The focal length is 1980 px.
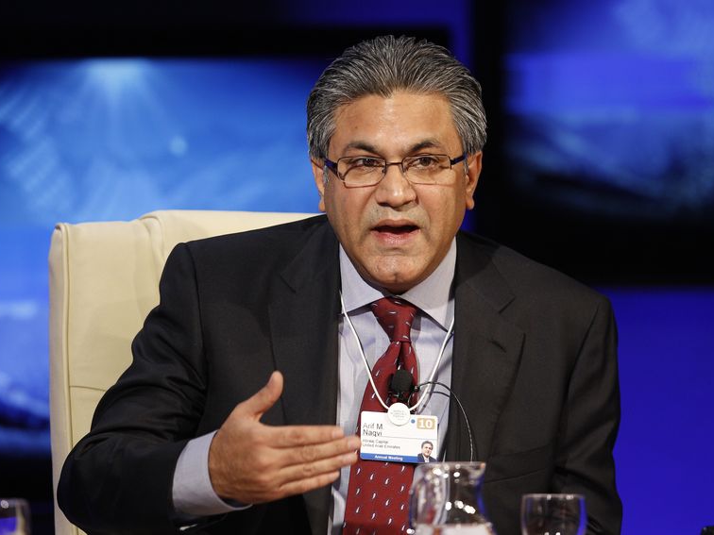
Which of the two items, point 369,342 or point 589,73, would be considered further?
point 589,73

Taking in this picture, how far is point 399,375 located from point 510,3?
4050mm

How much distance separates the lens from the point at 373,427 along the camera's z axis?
3.98 meters

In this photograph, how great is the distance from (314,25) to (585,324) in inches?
140

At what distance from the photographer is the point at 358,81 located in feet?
14.3

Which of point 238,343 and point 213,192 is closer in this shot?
point 238,343

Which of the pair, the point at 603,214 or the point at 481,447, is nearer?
the point at 481,447

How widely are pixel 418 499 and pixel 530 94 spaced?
211 inches

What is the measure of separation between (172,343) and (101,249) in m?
0.34

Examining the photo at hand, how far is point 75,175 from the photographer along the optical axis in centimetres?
772

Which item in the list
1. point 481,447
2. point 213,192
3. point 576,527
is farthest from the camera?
point 213,192

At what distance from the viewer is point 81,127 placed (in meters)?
7.72

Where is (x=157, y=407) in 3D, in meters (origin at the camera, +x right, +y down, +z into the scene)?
(-0.42, 0.29, 4.13)

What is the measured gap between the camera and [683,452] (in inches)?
315

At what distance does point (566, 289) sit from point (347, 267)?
1.77ft

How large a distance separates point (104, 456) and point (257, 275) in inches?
32.1

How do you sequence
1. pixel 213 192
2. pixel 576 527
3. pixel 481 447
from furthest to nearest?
pixel 213 192 > pixel 481 447 > pixel 576 527

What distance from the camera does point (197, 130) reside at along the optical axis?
310 inches

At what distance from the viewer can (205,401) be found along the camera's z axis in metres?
4.37

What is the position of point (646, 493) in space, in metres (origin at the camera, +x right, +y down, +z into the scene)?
(1.17, 0.91, 7.98)

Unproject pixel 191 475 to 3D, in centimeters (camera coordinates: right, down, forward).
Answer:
(-29, 37, 350)

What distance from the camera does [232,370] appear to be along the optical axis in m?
4.27

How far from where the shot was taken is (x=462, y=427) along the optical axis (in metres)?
4.21
